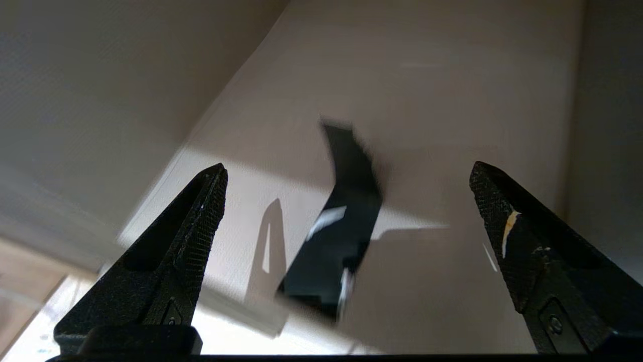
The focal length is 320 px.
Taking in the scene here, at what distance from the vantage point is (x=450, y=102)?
18.8cm

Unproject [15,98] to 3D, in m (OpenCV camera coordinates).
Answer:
(-0.123, -0.033, 0.129)

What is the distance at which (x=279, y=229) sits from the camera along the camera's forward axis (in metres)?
0.163

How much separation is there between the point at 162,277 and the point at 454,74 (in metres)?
0.193

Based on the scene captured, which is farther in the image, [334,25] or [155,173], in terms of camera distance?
[334,25]

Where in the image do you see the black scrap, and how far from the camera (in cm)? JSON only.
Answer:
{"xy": [347, 221], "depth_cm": 16.0}

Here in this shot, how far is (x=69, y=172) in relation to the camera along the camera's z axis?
154 mm

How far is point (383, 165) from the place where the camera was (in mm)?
173

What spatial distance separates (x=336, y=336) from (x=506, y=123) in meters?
0.140

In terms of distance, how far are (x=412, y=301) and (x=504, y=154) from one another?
0.090 metres

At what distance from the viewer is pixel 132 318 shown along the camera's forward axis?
2.37 inches

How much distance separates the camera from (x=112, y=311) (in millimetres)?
61

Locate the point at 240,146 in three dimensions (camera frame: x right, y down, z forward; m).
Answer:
(-0.049, -0.021, 0.193)

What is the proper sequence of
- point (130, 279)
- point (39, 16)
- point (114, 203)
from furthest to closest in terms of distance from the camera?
1. point (114, 203)
2. point (39, 16)
3. point (130, 279)

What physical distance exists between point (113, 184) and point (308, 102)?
0.120 m

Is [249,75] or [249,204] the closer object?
[249,204]

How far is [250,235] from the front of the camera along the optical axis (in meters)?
0.164

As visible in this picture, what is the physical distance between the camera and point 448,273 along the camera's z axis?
0.142 m
